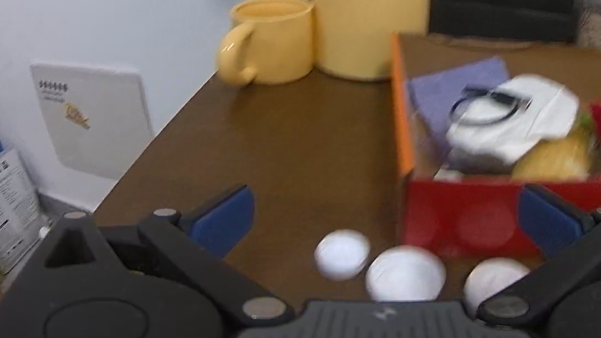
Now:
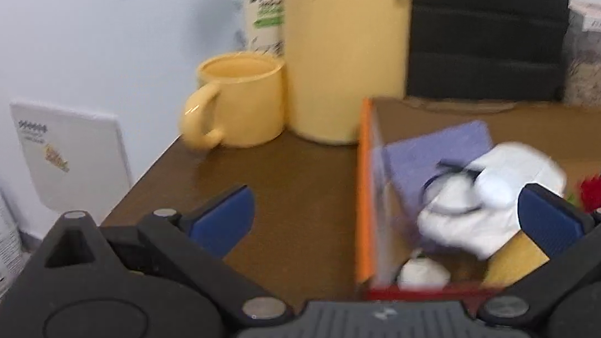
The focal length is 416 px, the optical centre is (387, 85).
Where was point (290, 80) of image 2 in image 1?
[320, 22]
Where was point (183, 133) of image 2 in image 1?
[219, 69]
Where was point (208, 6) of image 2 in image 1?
out of view
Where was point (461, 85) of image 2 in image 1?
[478, 31]
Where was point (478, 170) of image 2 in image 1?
[501, 93]
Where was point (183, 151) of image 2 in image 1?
[217, 89]
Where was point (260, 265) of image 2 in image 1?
[298, 183]
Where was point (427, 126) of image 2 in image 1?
[450, 61]
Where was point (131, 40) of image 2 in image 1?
out of view
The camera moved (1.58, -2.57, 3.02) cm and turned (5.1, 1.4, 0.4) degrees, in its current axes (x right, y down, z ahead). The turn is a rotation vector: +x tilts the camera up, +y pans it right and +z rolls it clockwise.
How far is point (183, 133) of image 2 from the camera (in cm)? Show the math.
In image 1: (219, 69)
Lens distortion: too large to triangulate
Depth by eye ≈ 35.5 cm
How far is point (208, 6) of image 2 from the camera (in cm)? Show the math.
In image 1: out of view, so can't triangulate
Depth by eye ≈ 66.0 cm
